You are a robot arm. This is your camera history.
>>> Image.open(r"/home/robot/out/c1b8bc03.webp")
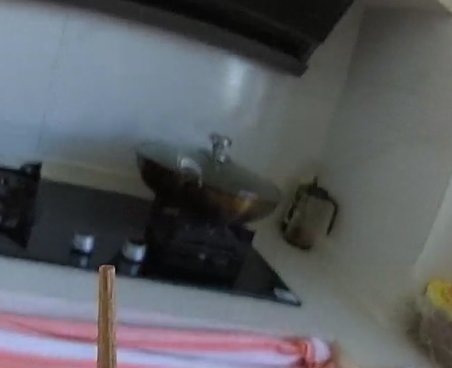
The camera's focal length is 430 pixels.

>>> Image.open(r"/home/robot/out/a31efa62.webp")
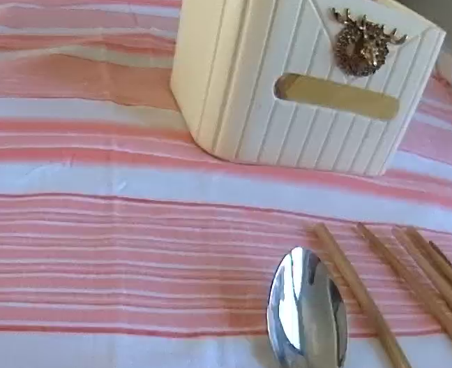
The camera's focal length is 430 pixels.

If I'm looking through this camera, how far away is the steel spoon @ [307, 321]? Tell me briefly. Somewhere near 0.168 metres.
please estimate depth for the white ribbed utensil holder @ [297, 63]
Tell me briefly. Depth: 0.244 metres.
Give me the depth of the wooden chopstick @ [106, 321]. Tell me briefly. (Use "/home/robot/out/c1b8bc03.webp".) Estimated at 0.132 metres.
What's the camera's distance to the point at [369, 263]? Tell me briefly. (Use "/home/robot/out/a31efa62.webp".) About 0.236 metres.
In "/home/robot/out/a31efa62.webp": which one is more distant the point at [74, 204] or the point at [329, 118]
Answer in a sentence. The point at [329, 118], it's more distant.
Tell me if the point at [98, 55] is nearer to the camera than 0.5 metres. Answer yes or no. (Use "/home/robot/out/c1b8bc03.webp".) no
